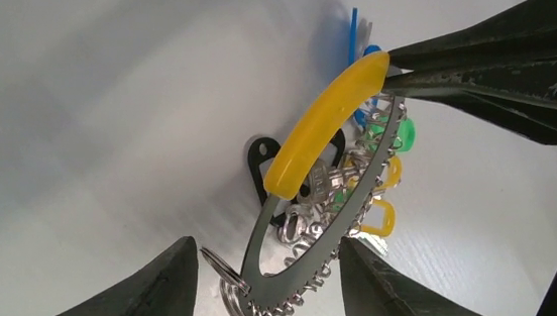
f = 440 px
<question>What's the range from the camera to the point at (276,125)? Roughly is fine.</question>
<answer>The camera sees the point at (276,125) at a depth of 0.23 m.</answer>
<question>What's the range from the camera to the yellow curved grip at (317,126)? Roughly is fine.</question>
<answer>The camera sees the yellow curved grip at (317,126) at a depth of 0.15 m.</answer>
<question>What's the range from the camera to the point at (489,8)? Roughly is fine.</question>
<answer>The camera sees the point at (489,8) at a depth of 0.35 m.</answer>
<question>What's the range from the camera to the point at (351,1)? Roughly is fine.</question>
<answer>The camera sees the point at (351,1) at a depth of 0.26 m.</answer>
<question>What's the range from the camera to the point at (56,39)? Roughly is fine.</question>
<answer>The camera sees the point at (56,39) at a depth of 0.17 m.</answer>
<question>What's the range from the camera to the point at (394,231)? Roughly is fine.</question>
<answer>The camera sees the point at (394,231) at a depth of 0.28 m.</answer>
